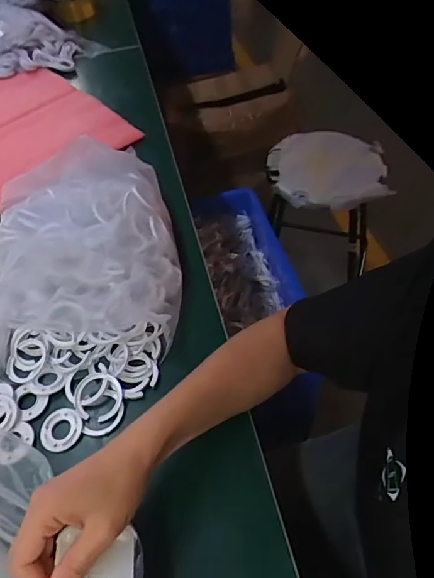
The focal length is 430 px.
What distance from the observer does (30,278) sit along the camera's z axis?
0.508 m

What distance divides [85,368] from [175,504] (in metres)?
0.179

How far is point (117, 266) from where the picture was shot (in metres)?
0.531

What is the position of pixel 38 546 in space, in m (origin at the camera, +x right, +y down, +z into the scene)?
(-0.123, 0.179, 0.300)

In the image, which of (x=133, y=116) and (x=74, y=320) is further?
(x=133, y=116)

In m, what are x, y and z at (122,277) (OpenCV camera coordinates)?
(-0.114, -0.014, 0.525)

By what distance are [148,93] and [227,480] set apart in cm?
74.7

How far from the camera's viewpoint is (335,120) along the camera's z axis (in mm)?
1047

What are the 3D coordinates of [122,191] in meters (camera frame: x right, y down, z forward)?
(-0.126, -0.131, 0.579)

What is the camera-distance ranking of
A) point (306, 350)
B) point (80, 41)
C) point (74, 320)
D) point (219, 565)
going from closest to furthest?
point (219, 565), point (306, 350), point (74, 320), point (80, 41)

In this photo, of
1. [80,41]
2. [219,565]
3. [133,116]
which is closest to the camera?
[219,565]

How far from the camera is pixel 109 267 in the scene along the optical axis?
1.736ft

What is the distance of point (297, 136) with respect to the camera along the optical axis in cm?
107.5

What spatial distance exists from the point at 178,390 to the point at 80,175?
359mm

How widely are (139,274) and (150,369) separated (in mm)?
118

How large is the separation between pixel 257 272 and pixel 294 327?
0.536 metres

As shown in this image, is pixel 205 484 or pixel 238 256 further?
pixel 238 256

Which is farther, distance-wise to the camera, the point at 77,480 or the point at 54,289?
the point at 54,289

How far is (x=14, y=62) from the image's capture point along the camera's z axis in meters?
0.964

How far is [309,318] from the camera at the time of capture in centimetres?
43.4

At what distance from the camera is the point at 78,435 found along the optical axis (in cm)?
45.3

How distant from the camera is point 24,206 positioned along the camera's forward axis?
2.010 feet

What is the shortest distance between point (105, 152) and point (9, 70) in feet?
1.759
